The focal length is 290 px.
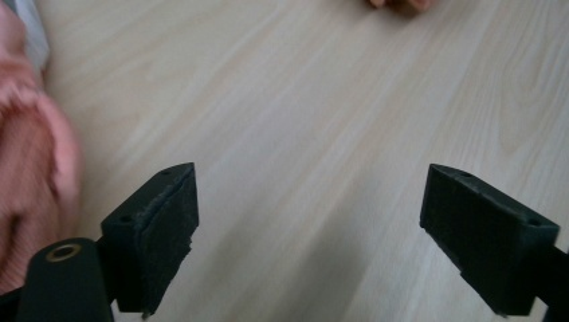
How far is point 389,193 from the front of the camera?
0.138 m

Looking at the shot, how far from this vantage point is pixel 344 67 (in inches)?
6.74

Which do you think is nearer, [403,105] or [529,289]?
[529,289]

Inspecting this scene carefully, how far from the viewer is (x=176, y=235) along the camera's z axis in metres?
0.078

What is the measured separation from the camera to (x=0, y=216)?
76 millimetres

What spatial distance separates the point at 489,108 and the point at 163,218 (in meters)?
0.179

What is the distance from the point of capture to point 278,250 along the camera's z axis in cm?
12.4

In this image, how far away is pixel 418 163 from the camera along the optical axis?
0.480 ft

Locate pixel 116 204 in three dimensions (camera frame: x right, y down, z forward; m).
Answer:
(-0.074, 0.019, 0.127)

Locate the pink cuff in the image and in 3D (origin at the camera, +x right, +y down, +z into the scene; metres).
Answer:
[27,175], at (-0.074, 0.004, 0.083)

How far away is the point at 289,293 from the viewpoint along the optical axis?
4.61 inches

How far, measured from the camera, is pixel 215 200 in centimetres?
13.1

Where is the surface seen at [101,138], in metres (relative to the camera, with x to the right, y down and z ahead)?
(-0.089, -0.011, 0.140)

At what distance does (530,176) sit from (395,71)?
0.292 ft

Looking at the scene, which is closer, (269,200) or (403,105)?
(269,200)

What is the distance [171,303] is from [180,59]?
126 millimetres

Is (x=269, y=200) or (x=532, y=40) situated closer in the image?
(x=269, y=200)

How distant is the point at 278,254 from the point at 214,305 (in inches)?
1.25
